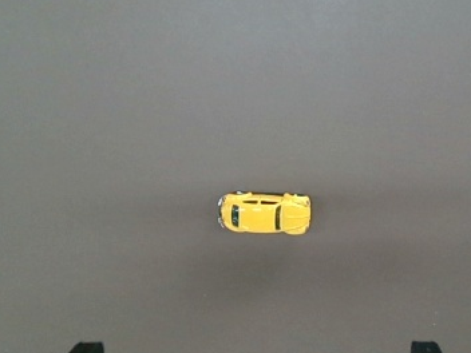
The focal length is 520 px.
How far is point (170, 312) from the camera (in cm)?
65.5
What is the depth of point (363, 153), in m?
0.619
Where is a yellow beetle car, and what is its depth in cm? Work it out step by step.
Pixel: (244, 211)
Edge pixels: (219, 211), (310, 214)
Size in pixels = sqrt((310 - 219)^2 + (214 - 211)^2) = 91 px
True size ≈ 10.6 cm
Depth = focal length * true size / size in pixels = 520 * 10.6 / 91 = 60.6 cm
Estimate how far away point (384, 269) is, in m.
0.641
